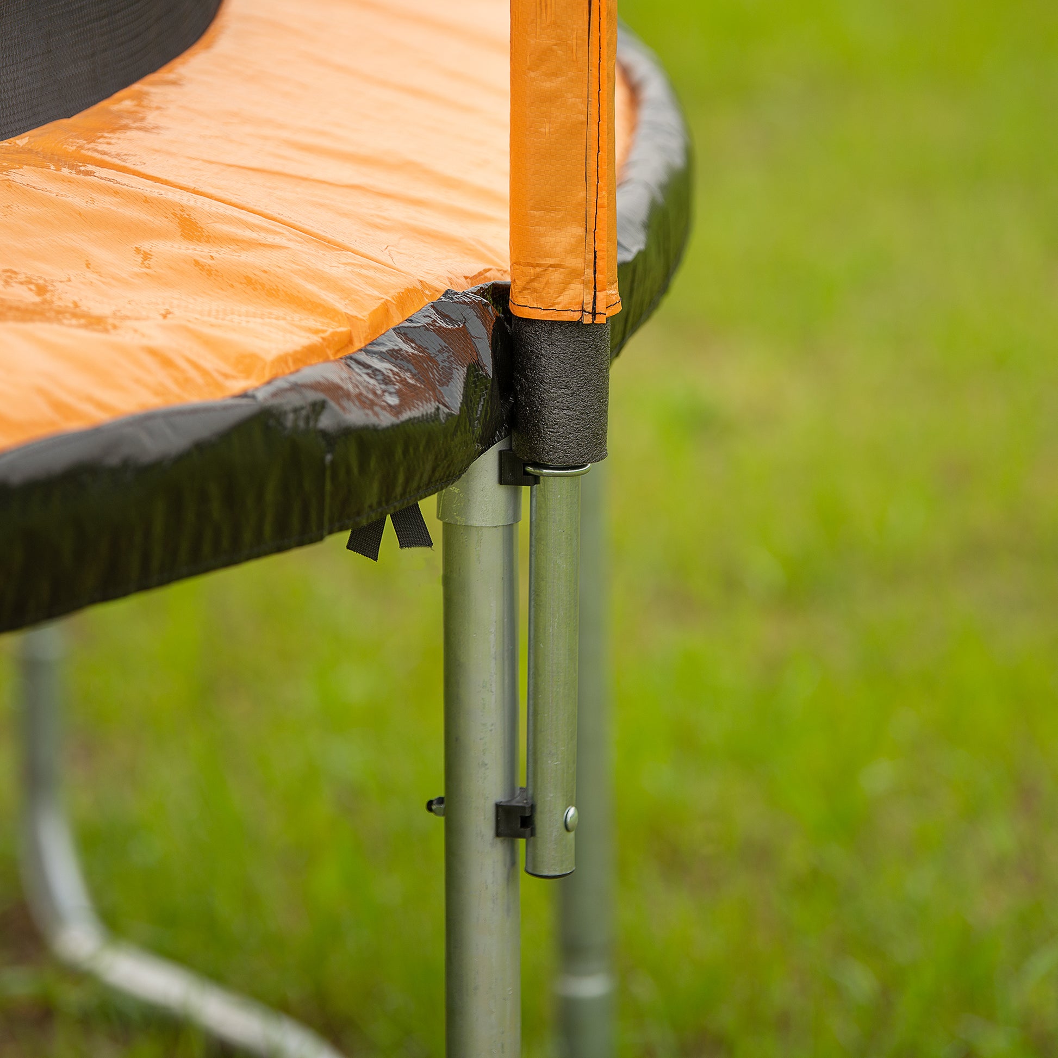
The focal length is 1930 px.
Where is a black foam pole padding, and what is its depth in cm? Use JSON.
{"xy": [561, 391], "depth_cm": 96.8}
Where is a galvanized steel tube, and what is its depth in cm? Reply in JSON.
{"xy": [551, 666], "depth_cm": 100.5}
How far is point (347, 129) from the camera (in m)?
1.203
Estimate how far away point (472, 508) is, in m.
1.010
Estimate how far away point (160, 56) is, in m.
1.276
